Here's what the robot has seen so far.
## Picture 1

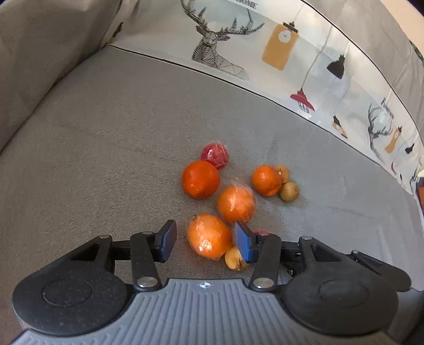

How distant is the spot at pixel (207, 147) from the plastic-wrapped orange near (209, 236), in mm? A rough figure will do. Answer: It comes to 100 millimeters.
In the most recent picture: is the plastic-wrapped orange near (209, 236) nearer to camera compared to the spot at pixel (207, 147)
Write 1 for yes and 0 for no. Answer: 1
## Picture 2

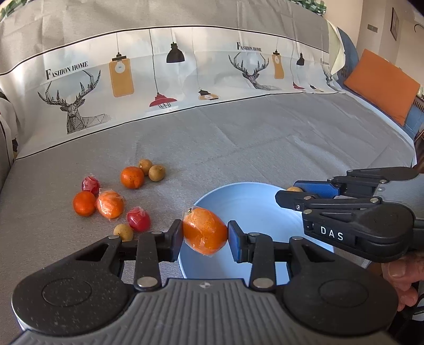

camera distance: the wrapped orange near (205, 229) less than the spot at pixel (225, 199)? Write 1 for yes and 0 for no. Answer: 1
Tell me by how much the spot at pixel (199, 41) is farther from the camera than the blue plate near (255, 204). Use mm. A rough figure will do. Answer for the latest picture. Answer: The spot at pixel (199, 41) is 242 millimeters farther back.
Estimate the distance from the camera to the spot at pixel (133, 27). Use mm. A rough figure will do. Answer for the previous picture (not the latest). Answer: Depth: 314 millimeters.
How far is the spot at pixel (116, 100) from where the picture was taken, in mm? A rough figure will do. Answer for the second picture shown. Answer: I'd say 485 millimeters.
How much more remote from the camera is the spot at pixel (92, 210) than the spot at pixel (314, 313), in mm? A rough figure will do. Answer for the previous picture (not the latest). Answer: About 114 millimeters.
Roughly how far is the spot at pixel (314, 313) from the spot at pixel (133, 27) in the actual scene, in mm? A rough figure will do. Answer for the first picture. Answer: Best guess: 489 millimeters.
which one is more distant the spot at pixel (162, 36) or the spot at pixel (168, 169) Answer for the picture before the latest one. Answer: It's the spot at pixel (162, 36).
